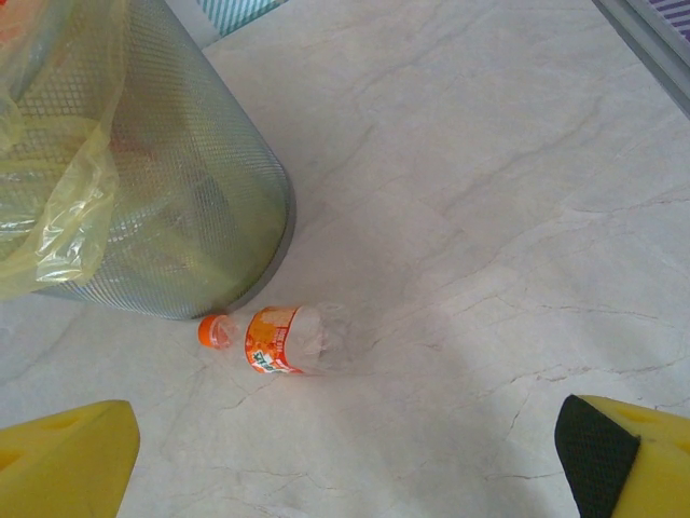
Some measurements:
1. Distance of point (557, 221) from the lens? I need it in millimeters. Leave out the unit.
351
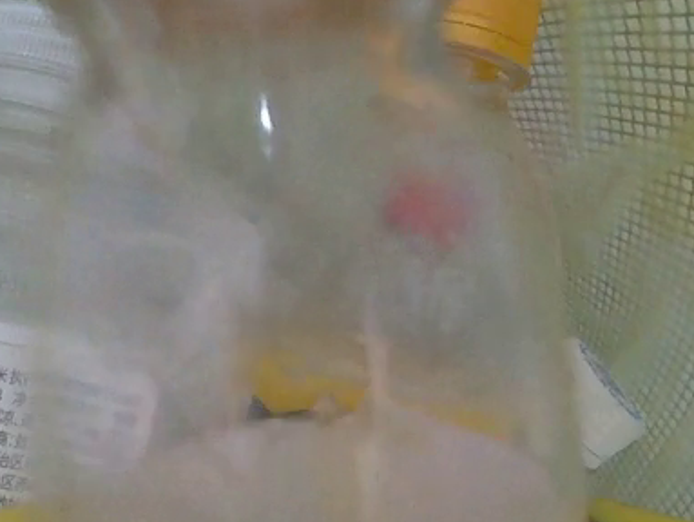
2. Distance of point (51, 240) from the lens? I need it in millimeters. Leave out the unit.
109
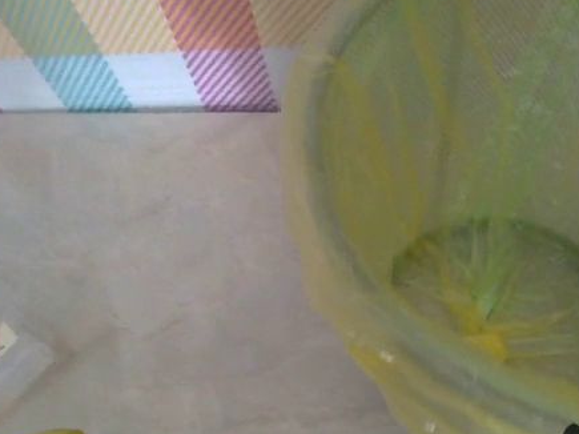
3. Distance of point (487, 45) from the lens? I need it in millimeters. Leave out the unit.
320
